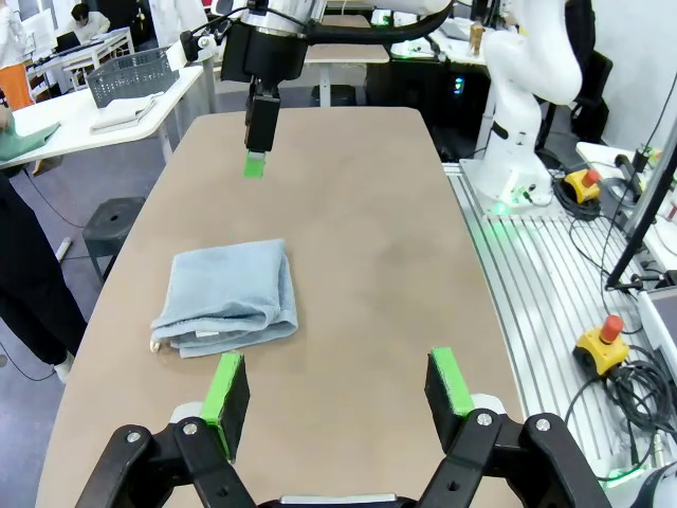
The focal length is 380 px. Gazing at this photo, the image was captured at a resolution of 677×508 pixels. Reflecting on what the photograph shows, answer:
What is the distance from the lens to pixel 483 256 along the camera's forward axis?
30.51 inches

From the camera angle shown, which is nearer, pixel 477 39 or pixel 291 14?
pixel 291 14

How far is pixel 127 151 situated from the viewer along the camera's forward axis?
2.60m

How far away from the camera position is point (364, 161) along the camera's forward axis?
767 mm

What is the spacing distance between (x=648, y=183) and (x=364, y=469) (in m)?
0.88

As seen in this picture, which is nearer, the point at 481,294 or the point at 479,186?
the point at 481,294

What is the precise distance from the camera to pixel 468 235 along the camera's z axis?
24.18 inches

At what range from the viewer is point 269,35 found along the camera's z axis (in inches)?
13.25

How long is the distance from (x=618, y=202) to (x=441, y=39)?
146.6cm

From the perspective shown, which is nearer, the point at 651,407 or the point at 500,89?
the point at 651,407

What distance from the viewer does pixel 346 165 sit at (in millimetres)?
756

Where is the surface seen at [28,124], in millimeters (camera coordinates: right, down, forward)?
(-1254, -556, 1123)

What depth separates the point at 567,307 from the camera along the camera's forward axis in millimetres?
675

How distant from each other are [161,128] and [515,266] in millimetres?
1185

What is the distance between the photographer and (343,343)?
18.88 inches

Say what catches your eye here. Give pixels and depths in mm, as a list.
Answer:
- dark lattice basket (132, 73): 1037 mm

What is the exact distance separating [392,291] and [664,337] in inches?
22.53

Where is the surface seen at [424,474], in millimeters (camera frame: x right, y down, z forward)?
(94, 228, 361)
